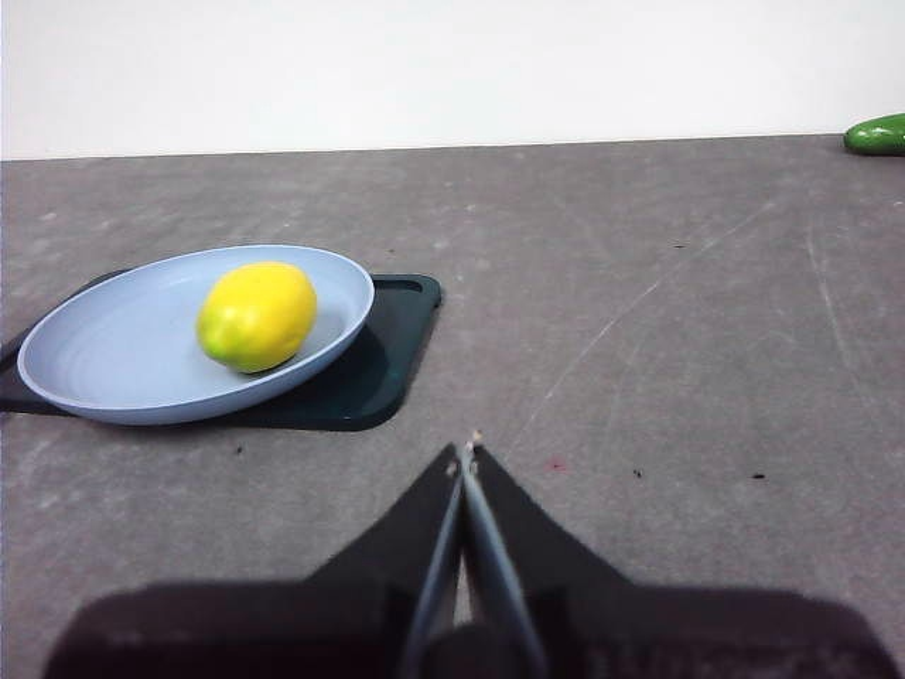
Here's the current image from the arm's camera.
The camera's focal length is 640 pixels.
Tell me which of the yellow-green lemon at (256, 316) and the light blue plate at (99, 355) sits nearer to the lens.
The yellow-green lemon
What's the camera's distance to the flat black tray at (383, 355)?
Approx. 38.3 centimeters
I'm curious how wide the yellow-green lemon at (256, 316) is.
Approx. 5.6 centimeters
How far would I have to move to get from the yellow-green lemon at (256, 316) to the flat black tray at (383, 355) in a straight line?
Approx. 7.9 centimeters
